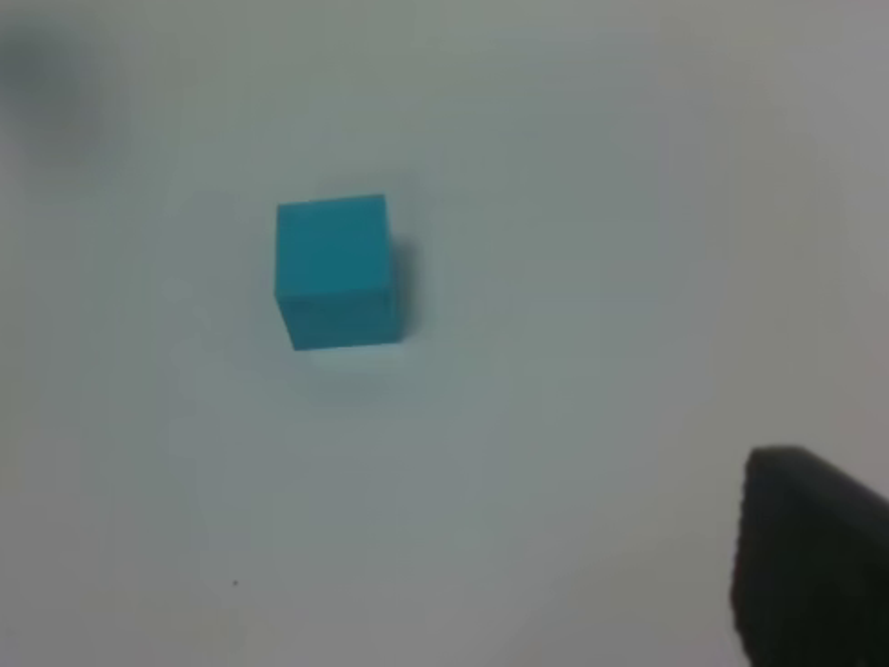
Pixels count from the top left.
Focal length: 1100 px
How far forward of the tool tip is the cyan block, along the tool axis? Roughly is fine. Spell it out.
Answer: two hundred fifty-two millimetres
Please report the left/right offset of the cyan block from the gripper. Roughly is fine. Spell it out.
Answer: right by fourteen millimetres
